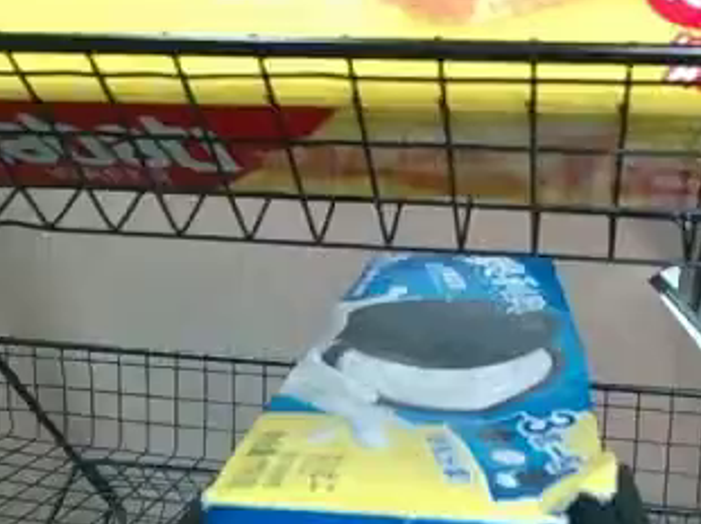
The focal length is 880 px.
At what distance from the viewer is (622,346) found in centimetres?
54.0

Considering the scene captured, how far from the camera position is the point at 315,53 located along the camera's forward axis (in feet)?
0.39

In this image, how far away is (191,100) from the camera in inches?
5.32

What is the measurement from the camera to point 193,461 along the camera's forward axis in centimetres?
52.8

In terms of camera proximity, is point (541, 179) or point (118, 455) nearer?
point (541, 179)

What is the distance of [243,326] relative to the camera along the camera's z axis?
1.980 feet

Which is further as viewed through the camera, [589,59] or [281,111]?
[281,111]

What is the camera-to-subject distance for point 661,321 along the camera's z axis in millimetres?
548

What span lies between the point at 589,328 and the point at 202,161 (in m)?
0.44

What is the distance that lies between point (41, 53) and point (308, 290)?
19.22 inches

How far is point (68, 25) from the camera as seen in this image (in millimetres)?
145

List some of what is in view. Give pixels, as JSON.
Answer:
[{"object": "Oreo cookies", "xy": [428, 450]}]

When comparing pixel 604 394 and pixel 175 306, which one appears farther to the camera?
pixel 175 306

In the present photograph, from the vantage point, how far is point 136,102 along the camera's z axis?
0.14 m

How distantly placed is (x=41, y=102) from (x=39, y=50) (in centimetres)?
1.5

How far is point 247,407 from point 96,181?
40.5cm

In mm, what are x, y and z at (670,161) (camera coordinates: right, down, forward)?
(48, -15, 126)

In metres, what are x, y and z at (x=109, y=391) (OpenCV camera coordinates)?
(-0.147, 0.080, 0.572)
